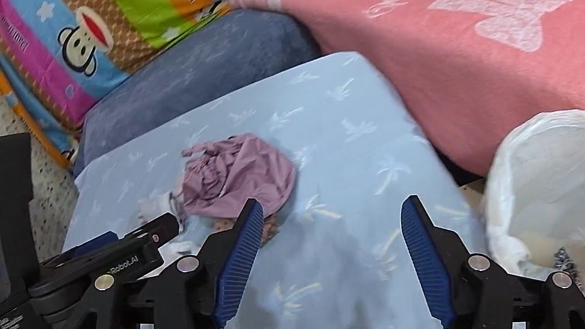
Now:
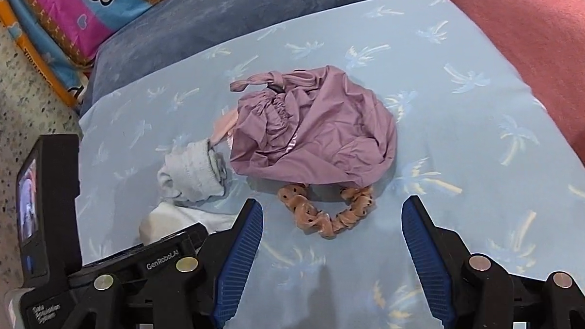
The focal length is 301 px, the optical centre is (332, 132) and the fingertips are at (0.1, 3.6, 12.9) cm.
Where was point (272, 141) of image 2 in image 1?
[209, 190]
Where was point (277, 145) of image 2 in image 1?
[213, 193]
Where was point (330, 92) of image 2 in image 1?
[246, 153]
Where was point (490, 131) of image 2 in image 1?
[370, 169]
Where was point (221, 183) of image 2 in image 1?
[181, 222]
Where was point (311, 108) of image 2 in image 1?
[233, 166]
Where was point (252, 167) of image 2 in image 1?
[196, 209]
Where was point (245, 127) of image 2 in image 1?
[189, 182]
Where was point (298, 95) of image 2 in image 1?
[225, 157]
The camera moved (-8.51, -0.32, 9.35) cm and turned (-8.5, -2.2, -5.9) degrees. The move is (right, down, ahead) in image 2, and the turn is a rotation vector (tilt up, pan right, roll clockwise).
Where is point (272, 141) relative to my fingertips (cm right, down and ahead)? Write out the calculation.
In image 1: (209, 190)
Lens distortion: too large to triangulate
Depth by eye ≈ 23.8 cm
Right of the camera = (x - centre x) * depth / focal length = (272 - 332) * 23.8 / 301 = -4.7 cm
Down from the camera = (y - centre y) * depth / focal length = (141 - 132) * 23.8 / 301 = 0.7 cm
From the fingertips = (right, down, depth) - fingertips = (-4.7, 0.7, 23.8) - (0.1, 3.6, 12.9) = (-4.8, -2.9, 10.9) cm
Between the fingers? no
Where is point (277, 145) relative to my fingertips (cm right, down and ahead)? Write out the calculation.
In image 1: (213, 193)
Lens distortion: too large to triangulate
Depth by eye ≈ 24.0 cm
Right of the camera = (x - centre x) * depth / focal length = (277 - 332) * 24.0 / 301 = -4.4 cm
Down from the camera = (y - centre y) * depth / focal length = (145 - 132) * 24.0 / 301 = 1.0 cm
From the fingertips = (right, down, depth) - fingertips = (-4.4, 1.0, 24.0) - (0.1, 3.6, 12.9) = (-4.5, -2.6, 11.1) cm
Between the fingers? no
